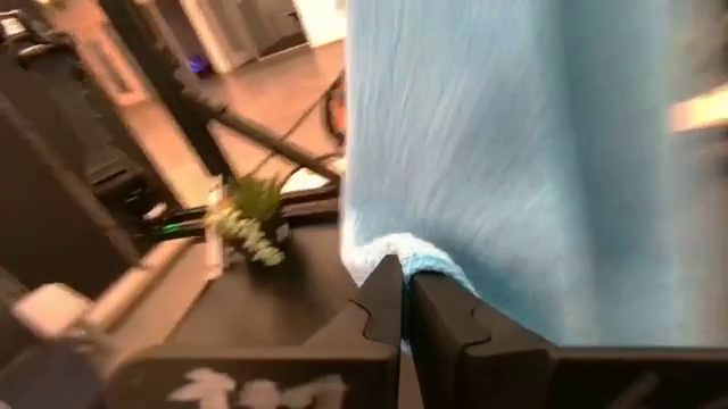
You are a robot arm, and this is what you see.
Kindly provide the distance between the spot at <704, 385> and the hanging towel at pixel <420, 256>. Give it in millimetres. 67 millimeters.
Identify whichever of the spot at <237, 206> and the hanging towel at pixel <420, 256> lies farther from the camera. The spot at <237, 206>.
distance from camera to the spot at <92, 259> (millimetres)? 2018 millimeters.
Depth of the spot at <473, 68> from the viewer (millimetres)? 117 millimeters.
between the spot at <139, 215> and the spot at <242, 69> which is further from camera The spot at <242, 69>.
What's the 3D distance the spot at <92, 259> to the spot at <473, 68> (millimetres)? 2478 millimeters.
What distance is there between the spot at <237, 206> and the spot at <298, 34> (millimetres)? 5565 millimeters.
